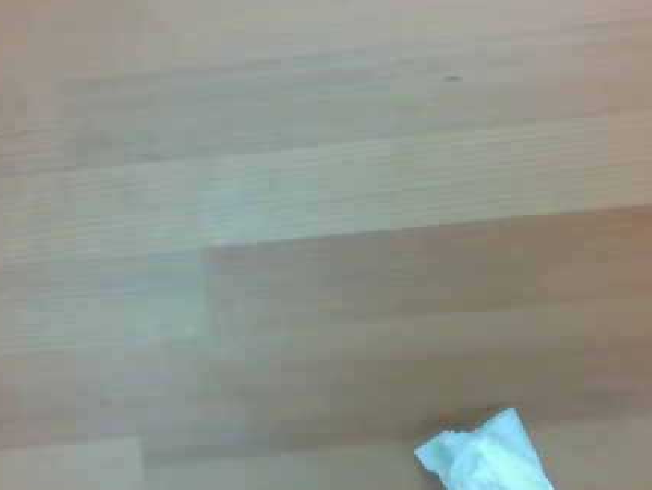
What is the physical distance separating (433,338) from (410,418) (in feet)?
0.138

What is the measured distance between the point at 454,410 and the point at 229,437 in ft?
0.376

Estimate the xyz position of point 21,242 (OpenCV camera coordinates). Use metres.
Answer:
(-0.154, -0.001, 0.459)

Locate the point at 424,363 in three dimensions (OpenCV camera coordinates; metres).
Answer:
(0.050, 0.060, 0.457)

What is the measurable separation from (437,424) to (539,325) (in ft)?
0.234

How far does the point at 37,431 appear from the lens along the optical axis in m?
0.450

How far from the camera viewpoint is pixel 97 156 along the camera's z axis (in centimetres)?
46.4

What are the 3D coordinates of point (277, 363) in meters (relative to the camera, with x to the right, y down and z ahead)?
(-0.025, 0.060, 0.456)

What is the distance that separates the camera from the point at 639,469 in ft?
1.489

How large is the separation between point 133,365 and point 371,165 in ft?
0.518

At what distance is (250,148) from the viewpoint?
1.530 feet

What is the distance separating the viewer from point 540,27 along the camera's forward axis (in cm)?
47.5

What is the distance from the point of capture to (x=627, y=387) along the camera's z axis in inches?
18.01

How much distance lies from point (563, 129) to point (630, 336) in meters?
0.110

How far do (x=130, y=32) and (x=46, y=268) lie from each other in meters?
0.128

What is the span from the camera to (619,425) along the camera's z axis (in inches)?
17.94

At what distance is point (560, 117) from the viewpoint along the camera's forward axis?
1.545 feet

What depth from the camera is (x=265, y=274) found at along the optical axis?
46.0 cm
